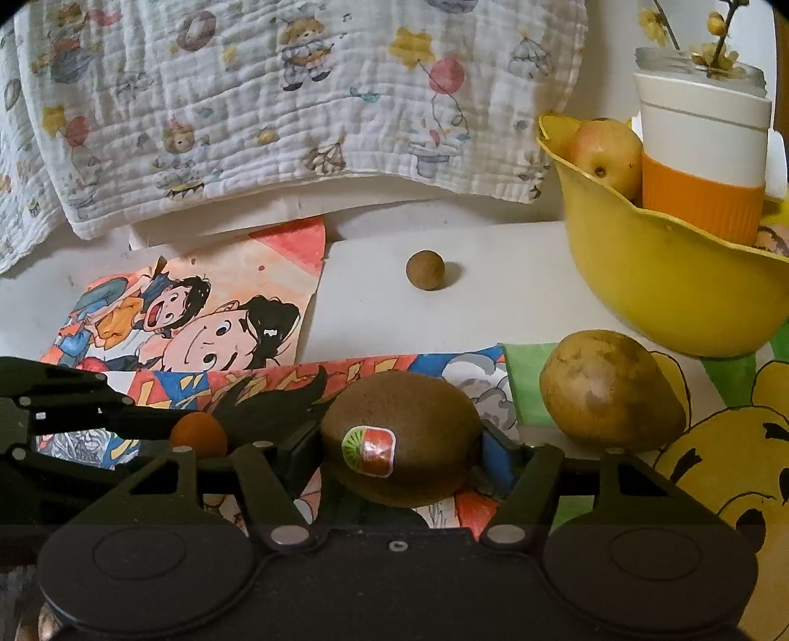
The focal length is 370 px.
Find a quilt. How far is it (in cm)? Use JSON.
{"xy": [276, 99], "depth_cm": 21.7}
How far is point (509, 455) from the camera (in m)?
0.103
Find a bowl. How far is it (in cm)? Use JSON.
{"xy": [681, 296], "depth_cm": 13.5}
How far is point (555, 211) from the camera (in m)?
0.287
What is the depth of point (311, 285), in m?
0.287
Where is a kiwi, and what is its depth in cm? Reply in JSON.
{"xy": [401, 439], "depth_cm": 11.8}
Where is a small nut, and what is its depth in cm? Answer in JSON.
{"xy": [425, 269], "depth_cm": 24.8}
